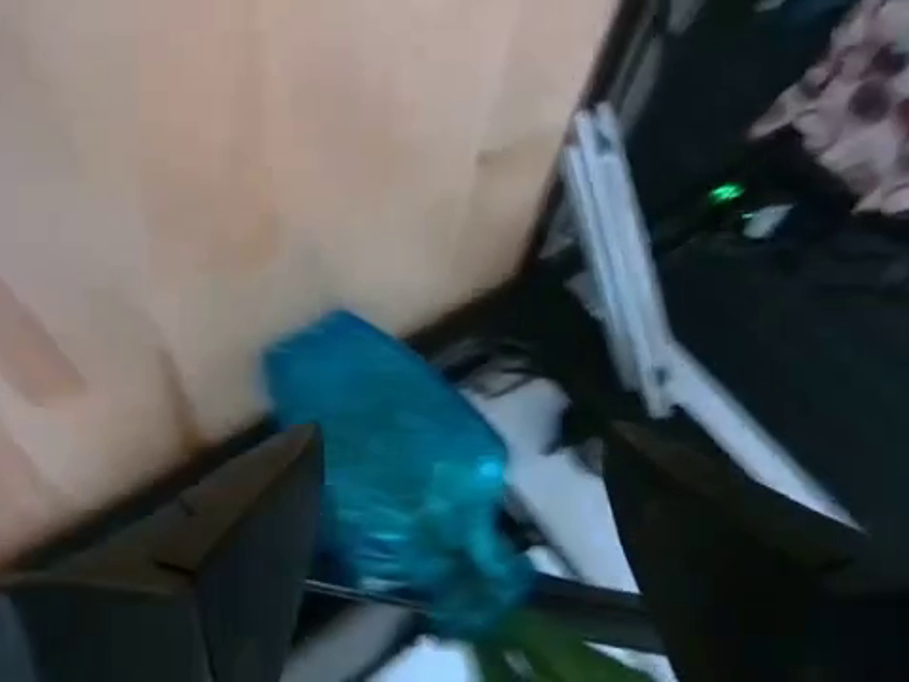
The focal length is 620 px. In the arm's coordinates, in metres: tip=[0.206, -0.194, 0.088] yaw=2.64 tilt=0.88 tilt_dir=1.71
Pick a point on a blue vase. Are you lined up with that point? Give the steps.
Blue vase: pixel (381, 472)
Spot straight below the gripper: (210, 134)
Gap right in the image ≈ 0.002 m
Gap up in the image ≈ -0.108 m
Image right, in the arm's axes = (cos(yaw), sin(yaw)) = (cos(2.64), sin(2.64)) = (-0.877, 0.481)
Image up, in the arm's axes = (-sin(yaw), cos(yaw)) = (-0.481, -0.877)
Move = gap right × image right + gap up × image up = 0.002 × (-0.877, 0.481) + (-0.108) × (-0.481, -0.877) = (0.050, 0.096) m
Goal = tip + move = (0.206, -0.194) + (0.050, 0.096) = (0.256, -0.098) m
Length of the move = √(0.050² + 0.096²) = 0.108 m
Lined up (within 0.02 m)? 0.108 ≥ 0.02, so no
